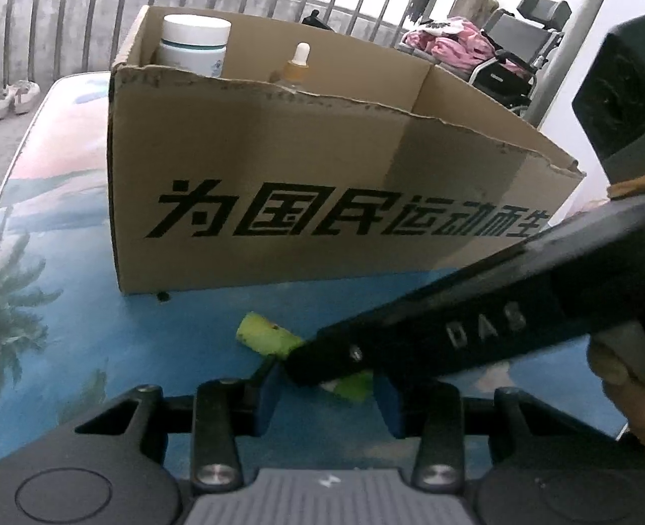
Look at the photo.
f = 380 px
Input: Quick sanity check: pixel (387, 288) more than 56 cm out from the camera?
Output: Nope.
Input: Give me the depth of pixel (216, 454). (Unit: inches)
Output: 2.6
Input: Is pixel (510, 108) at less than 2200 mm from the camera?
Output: Yep.
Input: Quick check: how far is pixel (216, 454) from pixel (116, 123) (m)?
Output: 0.113
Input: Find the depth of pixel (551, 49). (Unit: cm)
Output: 132.1
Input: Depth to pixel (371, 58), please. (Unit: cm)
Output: 35.5
